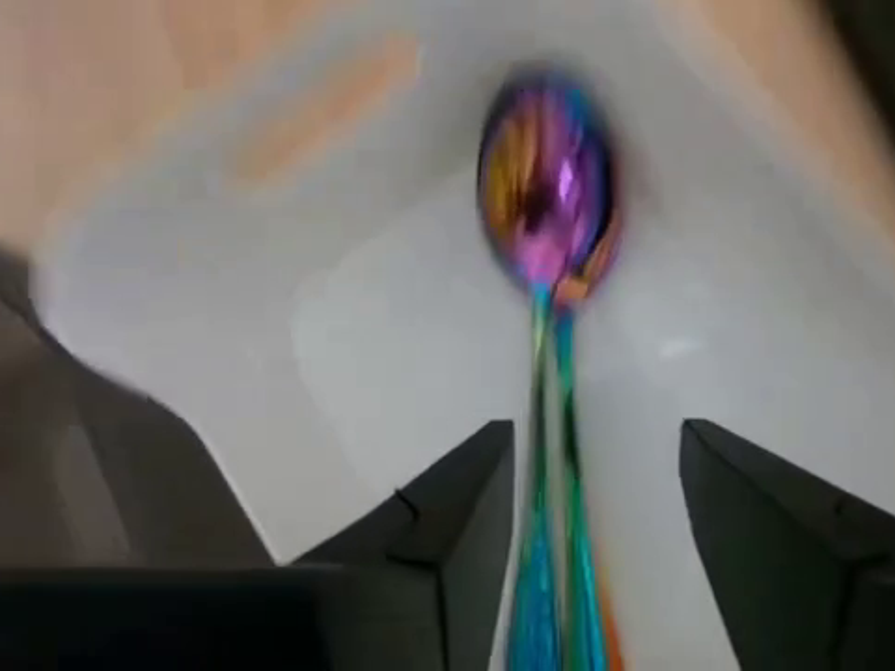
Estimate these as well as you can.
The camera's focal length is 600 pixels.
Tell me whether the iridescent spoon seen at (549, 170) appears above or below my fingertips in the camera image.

above

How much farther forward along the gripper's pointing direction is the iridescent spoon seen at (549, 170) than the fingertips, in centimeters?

7.0

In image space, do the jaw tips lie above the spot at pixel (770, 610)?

yes

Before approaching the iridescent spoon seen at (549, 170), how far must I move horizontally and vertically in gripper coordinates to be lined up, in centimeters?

left: 0.8, up: 4.2

